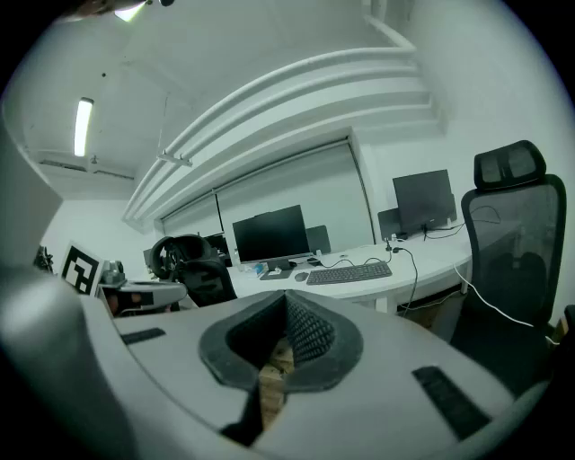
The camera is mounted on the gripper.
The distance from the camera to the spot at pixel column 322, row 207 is 131.8cm.
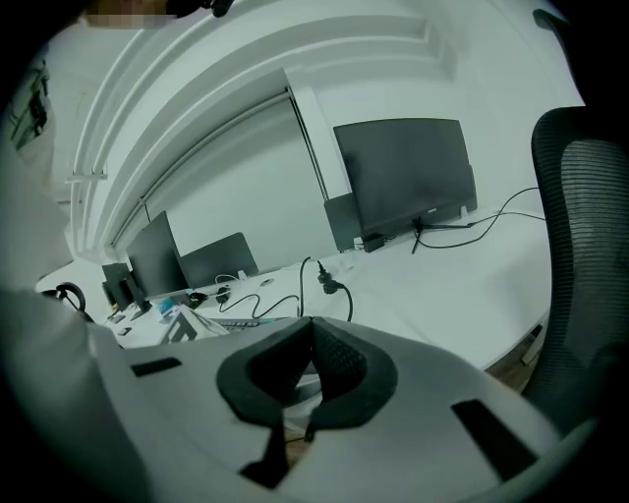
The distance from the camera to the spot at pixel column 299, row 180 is 84.0cm.
